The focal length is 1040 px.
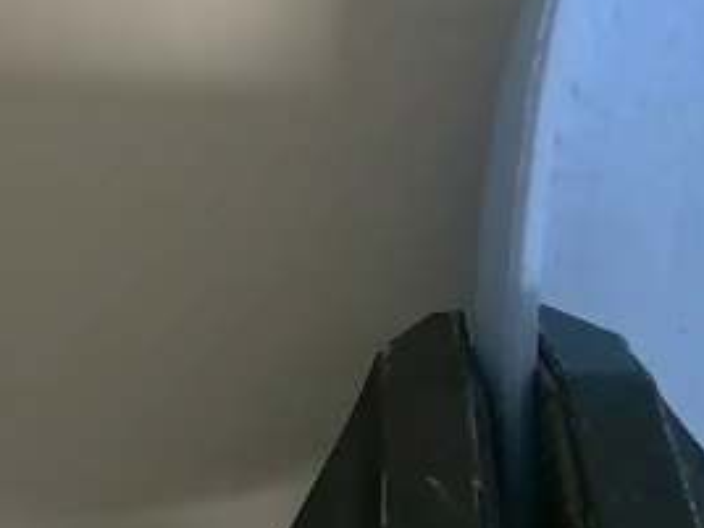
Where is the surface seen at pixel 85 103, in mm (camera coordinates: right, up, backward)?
(-23, 14, -92)

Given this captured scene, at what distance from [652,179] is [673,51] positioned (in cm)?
1.4

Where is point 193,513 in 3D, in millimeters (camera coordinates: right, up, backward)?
(-14, -23, -94)

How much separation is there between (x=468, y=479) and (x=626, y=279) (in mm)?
46

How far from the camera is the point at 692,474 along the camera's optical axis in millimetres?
70

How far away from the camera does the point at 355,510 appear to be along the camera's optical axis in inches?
2.75

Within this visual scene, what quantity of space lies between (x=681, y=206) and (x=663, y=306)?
11 millimetres

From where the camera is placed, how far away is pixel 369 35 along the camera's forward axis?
10.3 cm

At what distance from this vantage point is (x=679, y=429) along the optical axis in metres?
0.074

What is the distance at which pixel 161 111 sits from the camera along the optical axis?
9.4 cm

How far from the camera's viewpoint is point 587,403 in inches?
2.92

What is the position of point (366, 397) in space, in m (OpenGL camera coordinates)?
(0.001, -0.010, -0.078)

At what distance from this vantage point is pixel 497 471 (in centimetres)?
7.5

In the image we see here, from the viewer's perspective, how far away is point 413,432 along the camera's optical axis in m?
0.073

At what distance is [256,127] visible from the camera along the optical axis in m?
0.098
